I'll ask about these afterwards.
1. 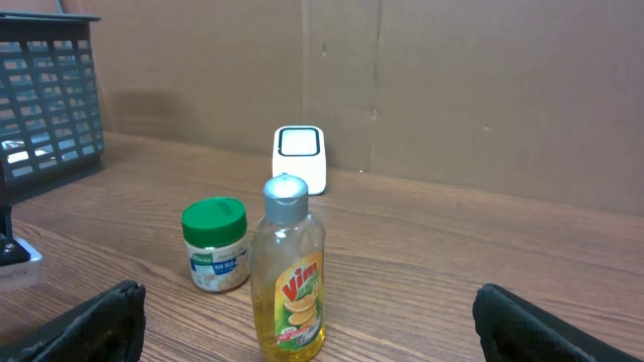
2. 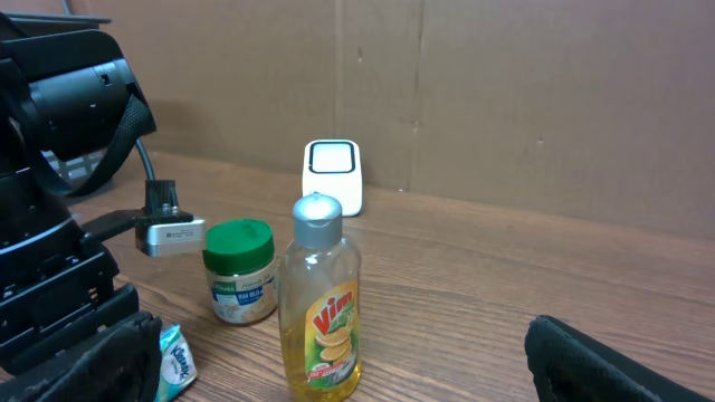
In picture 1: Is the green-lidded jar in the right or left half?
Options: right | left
left
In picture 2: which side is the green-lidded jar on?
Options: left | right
left
